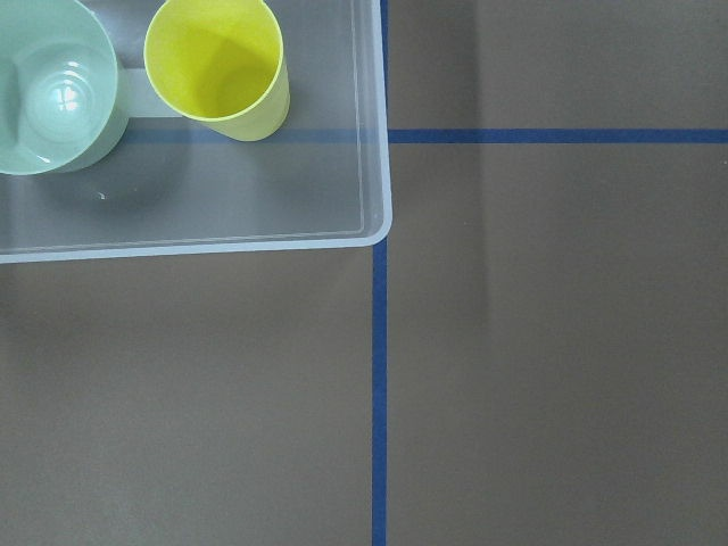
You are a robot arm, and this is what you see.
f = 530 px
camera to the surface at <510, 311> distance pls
367 millimeters
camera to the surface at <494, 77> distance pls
369 millimeters
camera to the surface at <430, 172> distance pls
369 millimeters
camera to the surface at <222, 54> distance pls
348 millimeters
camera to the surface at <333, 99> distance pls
370 millimeters
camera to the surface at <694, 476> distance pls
364 millimeters
